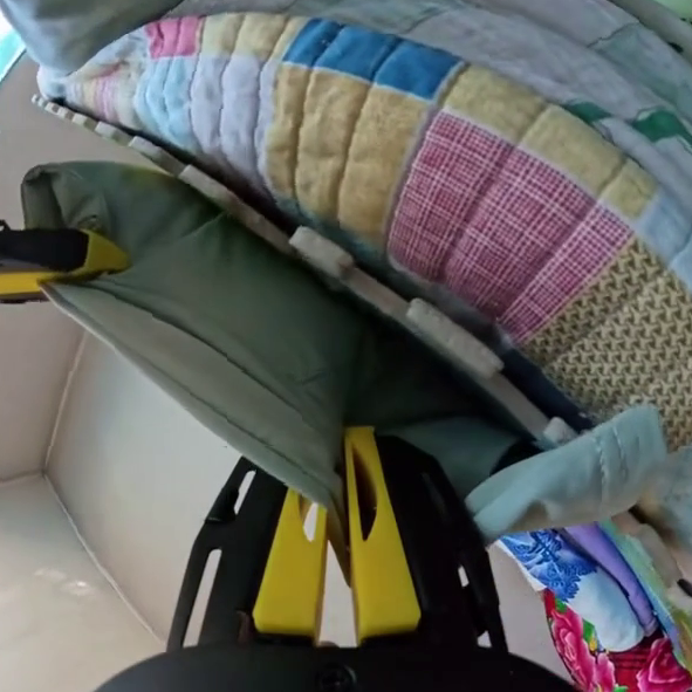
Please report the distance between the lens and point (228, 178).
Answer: Roughly 6.0 in from the viewpoint.
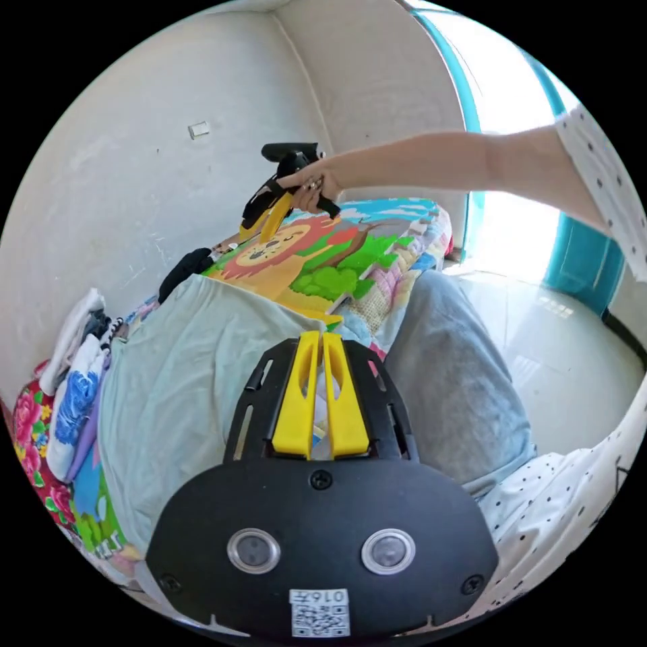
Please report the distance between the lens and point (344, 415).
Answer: Roughly 2.8 in from the viewpoint.
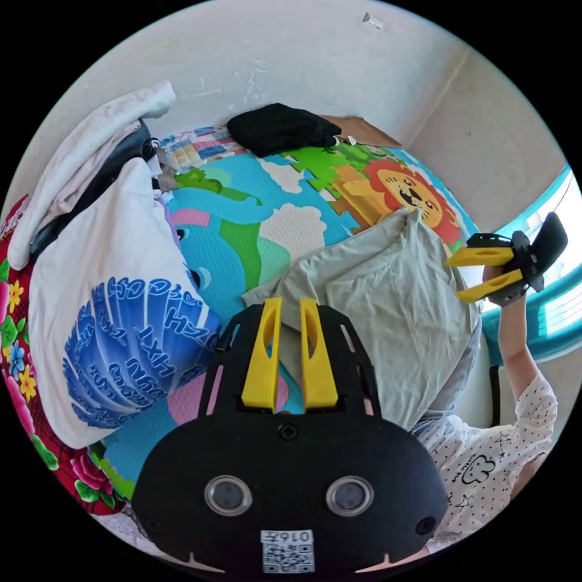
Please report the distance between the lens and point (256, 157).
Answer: Roughly 14.1 in from the viewpoint.
